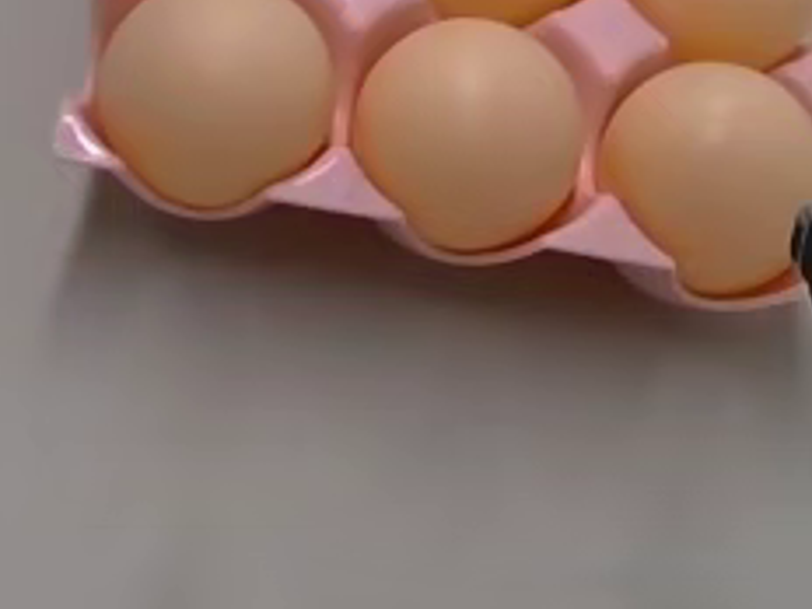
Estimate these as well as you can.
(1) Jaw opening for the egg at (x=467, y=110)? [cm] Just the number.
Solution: 4
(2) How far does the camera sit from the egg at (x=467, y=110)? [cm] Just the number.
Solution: 22
